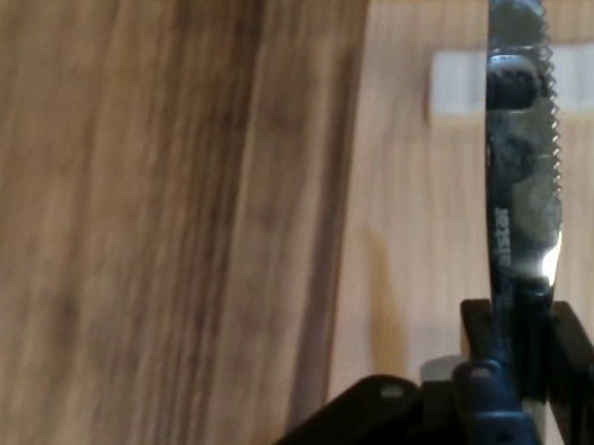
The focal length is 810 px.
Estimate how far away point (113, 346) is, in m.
0.37
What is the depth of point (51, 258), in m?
0.39
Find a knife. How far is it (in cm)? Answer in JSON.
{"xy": [522, 137], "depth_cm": 17.0}
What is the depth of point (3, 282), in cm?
38.7
